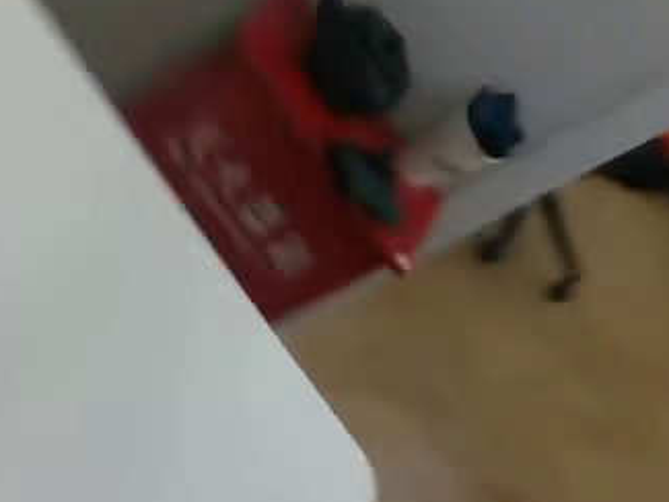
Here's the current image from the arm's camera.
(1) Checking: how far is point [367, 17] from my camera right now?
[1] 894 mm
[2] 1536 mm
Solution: 2
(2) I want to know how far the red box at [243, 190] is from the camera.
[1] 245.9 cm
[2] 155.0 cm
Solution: 2
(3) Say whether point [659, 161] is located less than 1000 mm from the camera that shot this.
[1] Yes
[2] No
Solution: 2
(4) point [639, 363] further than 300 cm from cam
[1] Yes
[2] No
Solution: 1
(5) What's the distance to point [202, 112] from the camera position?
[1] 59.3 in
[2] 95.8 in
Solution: 1
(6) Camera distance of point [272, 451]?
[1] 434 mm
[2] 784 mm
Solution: 2
